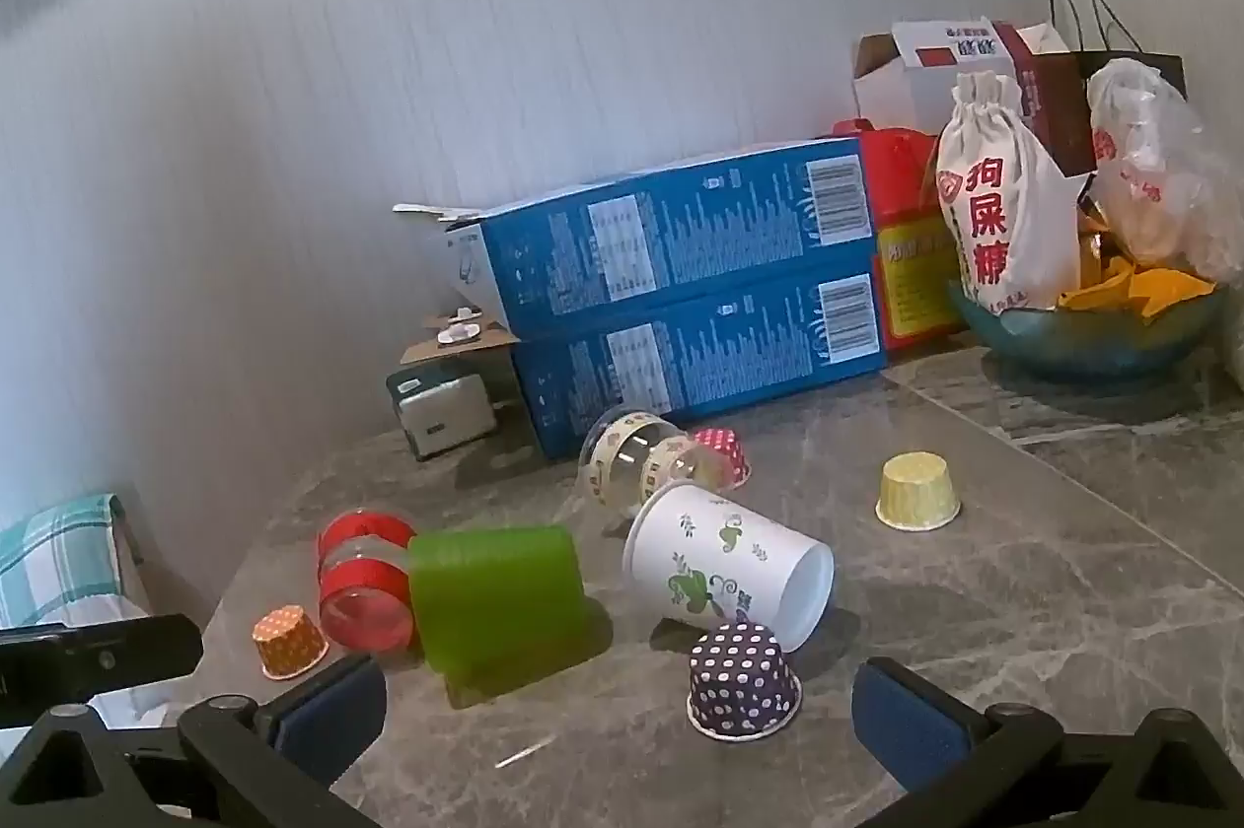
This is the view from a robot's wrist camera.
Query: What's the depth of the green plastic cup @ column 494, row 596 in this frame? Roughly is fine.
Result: About 34 centimetres from the camera.
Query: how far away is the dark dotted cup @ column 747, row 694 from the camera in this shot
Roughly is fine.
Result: I'd say 27 centimetres.
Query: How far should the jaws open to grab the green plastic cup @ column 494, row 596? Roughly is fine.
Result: Approximately 8 centimetres.
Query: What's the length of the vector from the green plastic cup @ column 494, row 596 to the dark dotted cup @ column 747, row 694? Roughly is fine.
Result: Best guess: 13 centimetres.
